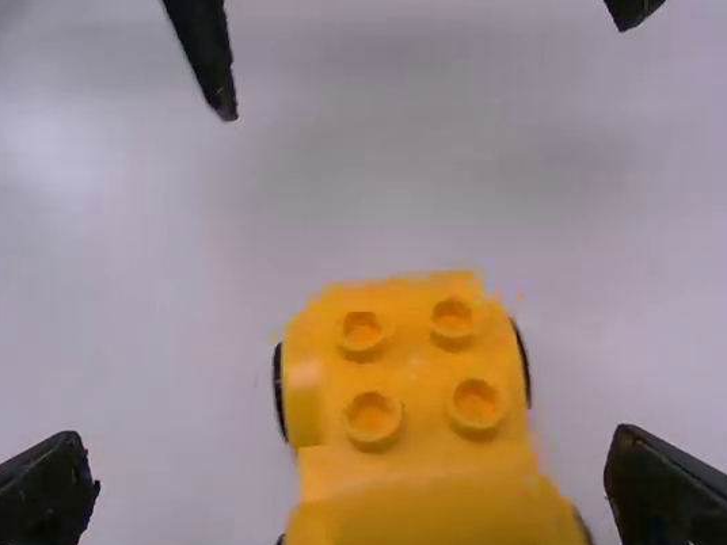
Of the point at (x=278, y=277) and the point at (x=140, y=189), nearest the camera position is the point at (x=278, y=277).
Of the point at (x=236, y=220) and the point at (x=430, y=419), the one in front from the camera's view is the point at (x=430, y=419).
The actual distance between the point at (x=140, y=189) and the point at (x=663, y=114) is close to 22.3 centimetres.
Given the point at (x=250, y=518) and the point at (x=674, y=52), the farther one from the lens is the point at (x=674, y=52).
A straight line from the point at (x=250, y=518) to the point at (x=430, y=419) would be 6.6 centimetres long.
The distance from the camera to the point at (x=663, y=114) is 22.7 centimetres.
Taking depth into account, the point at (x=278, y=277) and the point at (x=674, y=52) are 22.4 centimetres apart.
